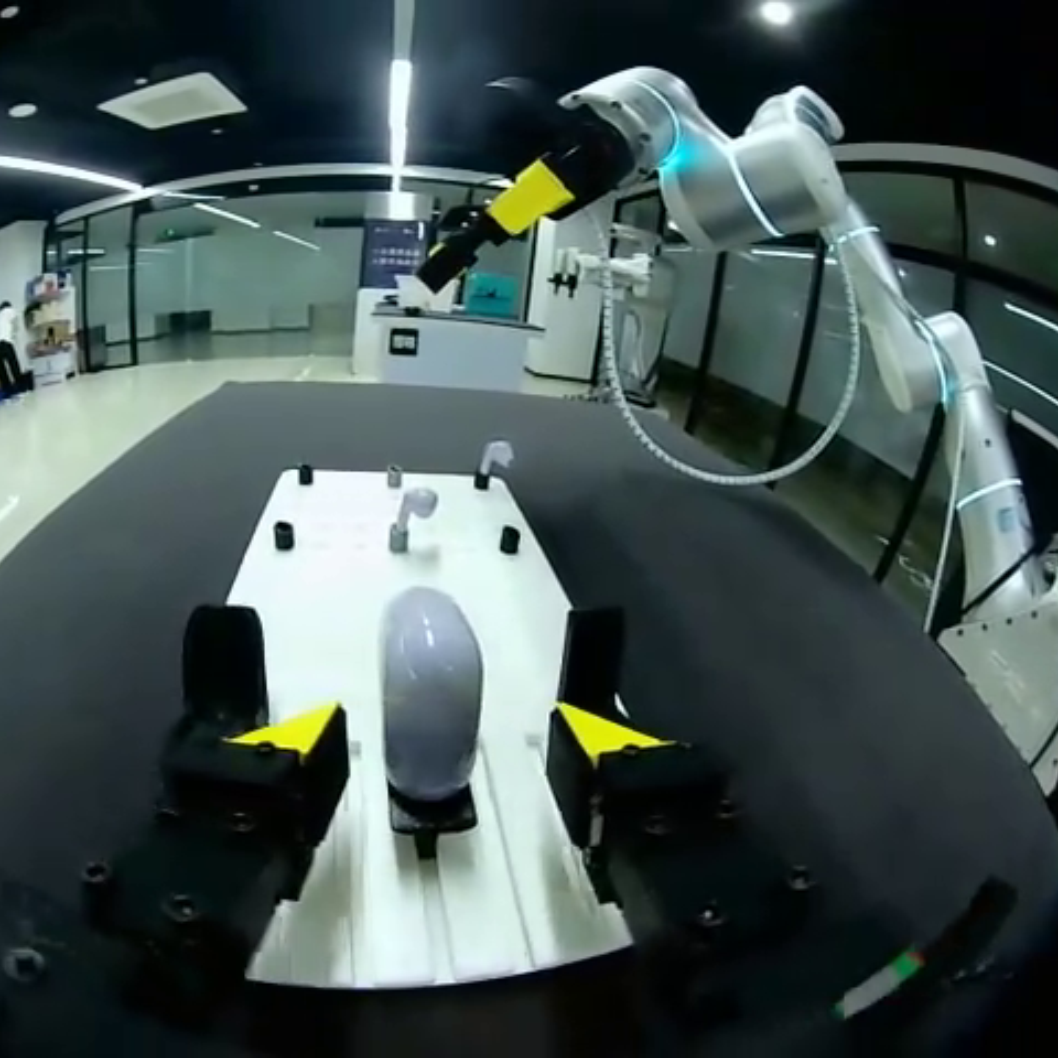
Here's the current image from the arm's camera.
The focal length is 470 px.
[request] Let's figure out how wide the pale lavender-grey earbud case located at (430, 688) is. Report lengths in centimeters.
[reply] 2.0 cm.
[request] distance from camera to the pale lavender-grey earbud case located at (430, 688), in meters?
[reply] 0.089 m.
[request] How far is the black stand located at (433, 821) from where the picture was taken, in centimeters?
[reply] 9.5 cm.
